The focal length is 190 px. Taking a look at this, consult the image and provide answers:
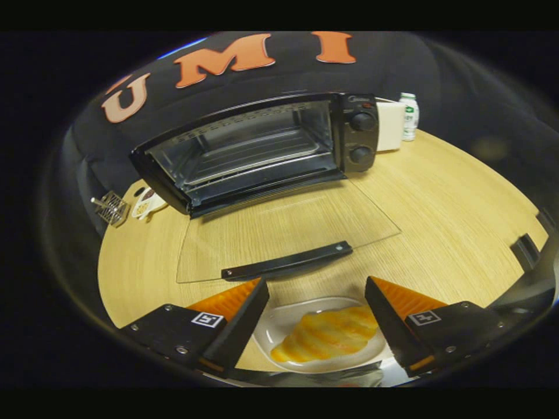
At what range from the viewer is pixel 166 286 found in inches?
10.04

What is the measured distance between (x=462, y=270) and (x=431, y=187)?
18.0 cm

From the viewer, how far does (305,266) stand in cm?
20.8

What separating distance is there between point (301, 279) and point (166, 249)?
26.6 cm

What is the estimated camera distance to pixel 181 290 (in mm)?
244

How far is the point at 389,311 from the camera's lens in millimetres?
82

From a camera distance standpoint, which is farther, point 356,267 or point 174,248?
point 174,248

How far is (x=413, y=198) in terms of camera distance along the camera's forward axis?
0.824 ft

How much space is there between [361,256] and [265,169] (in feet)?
0.708

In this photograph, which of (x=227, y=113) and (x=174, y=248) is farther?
(x=174, y=248)

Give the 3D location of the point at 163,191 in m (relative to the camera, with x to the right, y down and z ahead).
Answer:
(-0.202, -0.036, 0.282)

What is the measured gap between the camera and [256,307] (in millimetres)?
123

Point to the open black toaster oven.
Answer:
[254, 151]

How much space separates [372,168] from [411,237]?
179mm

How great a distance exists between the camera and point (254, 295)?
125 millimetres

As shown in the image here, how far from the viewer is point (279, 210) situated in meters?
0.304

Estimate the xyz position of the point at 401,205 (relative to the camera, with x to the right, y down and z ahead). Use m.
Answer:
(0.185, -0.009, 0.249)

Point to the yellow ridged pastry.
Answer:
(325, 336)
